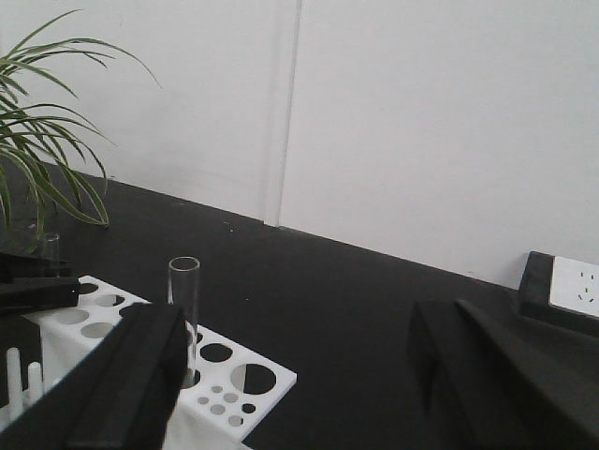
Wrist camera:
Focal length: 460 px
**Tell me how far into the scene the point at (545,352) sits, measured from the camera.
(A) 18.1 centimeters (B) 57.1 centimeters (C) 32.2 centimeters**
B

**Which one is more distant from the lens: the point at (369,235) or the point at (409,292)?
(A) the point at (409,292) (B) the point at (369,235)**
B

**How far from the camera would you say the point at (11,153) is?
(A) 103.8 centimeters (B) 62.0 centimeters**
B

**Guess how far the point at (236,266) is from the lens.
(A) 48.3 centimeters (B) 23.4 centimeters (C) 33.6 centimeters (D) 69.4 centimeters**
D

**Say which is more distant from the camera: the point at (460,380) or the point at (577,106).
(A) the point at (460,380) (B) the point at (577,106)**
B

